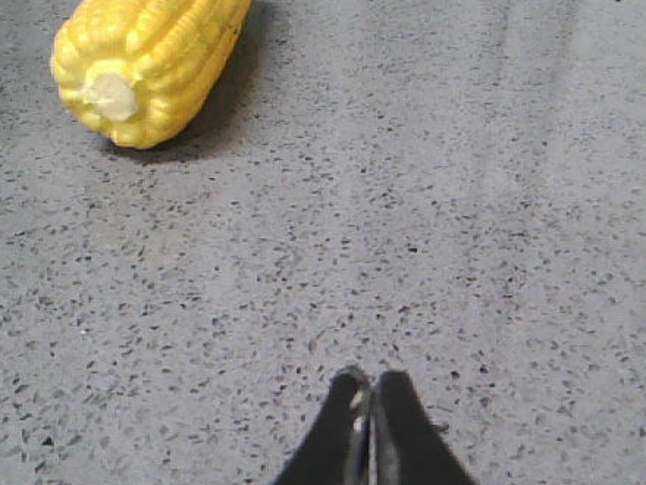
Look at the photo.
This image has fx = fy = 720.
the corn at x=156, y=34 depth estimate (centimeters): 23.4
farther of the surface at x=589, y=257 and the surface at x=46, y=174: surface at x=46, y=174
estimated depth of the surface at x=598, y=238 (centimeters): 22.4
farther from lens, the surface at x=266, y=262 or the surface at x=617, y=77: surface at x=617, y=77
